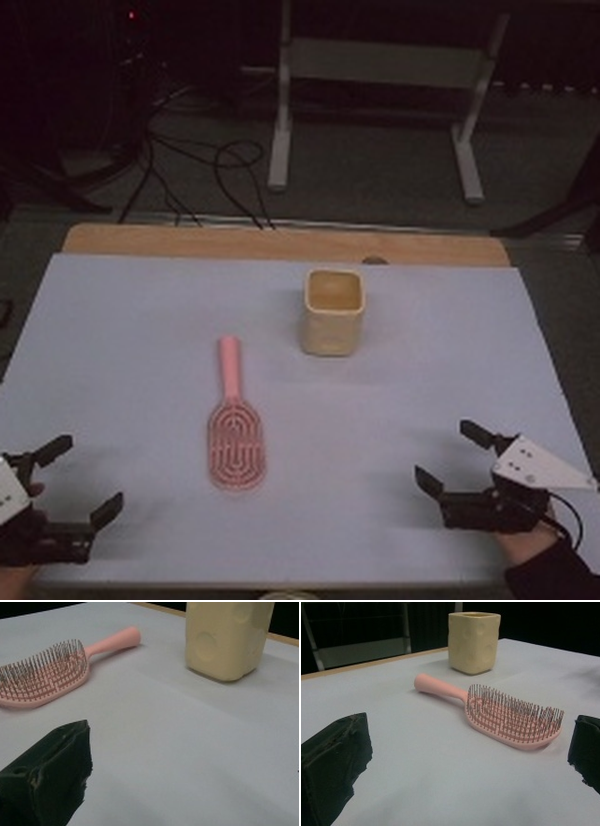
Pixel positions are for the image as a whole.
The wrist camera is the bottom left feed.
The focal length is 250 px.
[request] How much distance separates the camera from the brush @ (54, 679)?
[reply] I'd estimate 29 centimetres.
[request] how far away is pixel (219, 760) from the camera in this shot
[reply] 20 centimetres, roughly.
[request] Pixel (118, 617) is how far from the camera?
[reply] Roughly 53 centimetres.
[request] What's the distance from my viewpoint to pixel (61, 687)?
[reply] Looks like 29 centimetres.
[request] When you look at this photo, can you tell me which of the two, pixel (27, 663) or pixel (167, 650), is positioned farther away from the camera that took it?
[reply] Pixel (167, 650), I'd say.
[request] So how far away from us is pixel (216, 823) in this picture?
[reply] 15 centimetres from the camera.
